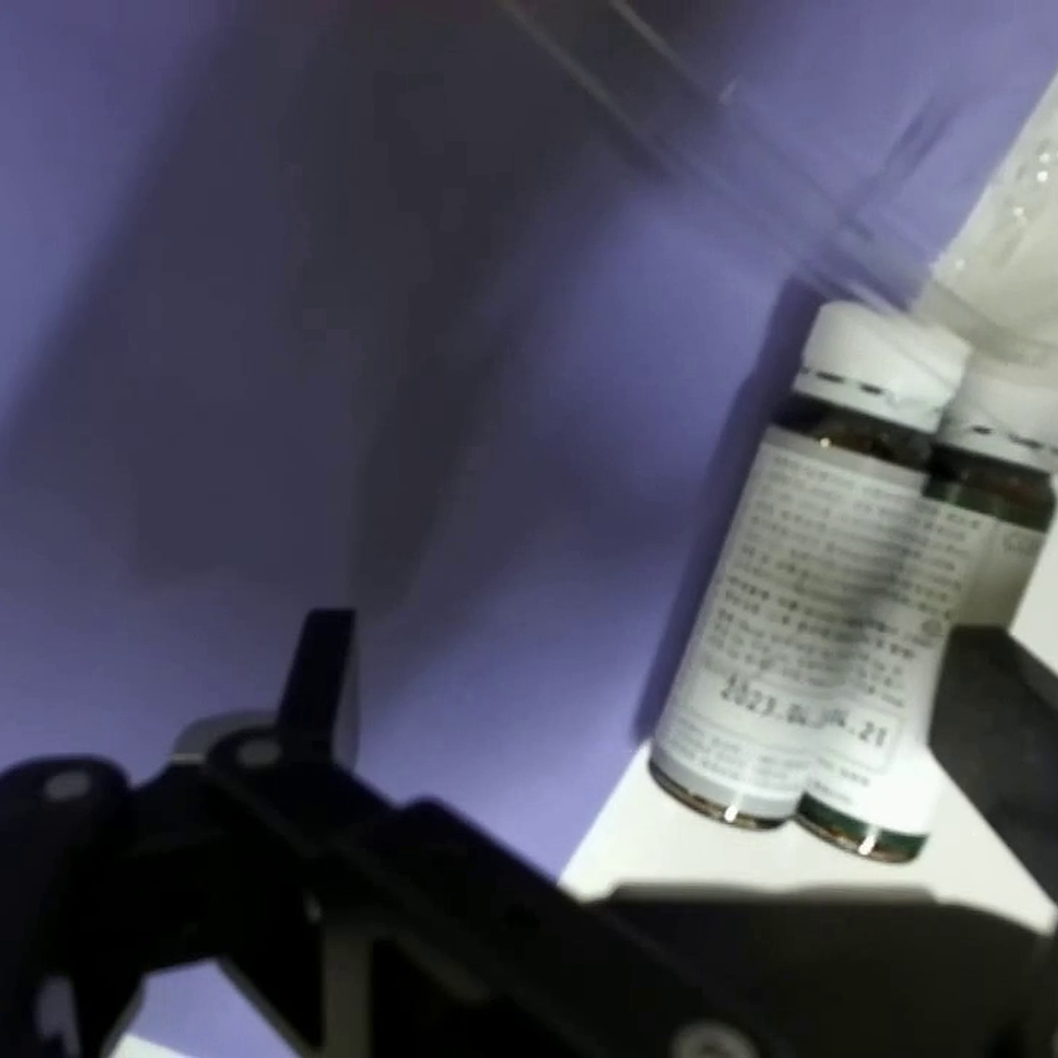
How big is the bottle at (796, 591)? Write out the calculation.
True size ≈ 8.4 cm
Endpoints: (712, 816), (899, 318)
Size in pixels = √((899 - 712)² + (816 - 318)²) = 532 px
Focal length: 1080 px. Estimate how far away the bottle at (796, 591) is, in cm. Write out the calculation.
Depth = focal length · true size / size in pixels = 1080 · 8.4 / 532 = 17.1 cm
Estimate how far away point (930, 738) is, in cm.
16.2
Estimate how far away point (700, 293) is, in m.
0.17
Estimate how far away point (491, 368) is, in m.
0.17
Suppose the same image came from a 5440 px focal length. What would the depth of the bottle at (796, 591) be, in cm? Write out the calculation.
Depth = focal length · true size / size in pixels = 5440 · 8.4 / 532 = 85.9 cm
